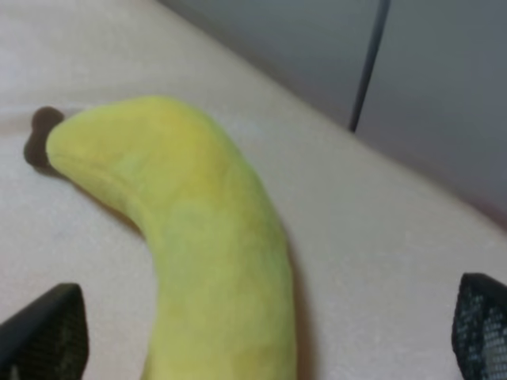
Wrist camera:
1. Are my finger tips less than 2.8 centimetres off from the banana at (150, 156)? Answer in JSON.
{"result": false}
